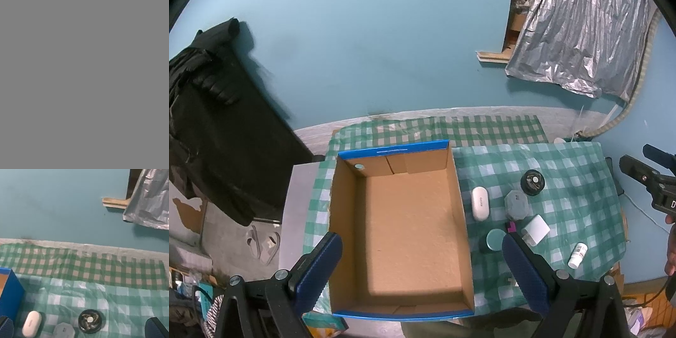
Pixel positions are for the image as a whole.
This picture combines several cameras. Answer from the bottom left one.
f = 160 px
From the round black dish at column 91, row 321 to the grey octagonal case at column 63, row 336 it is 8 centimetres.
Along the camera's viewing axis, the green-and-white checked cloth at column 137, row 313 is 39 centimetres out.
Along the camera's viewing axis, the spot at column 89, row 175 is 64 centimetres out.
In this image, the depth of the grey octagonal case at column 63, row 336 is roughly 34 centimetres.
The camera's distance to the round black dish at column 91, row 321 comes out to 36 centimetres.
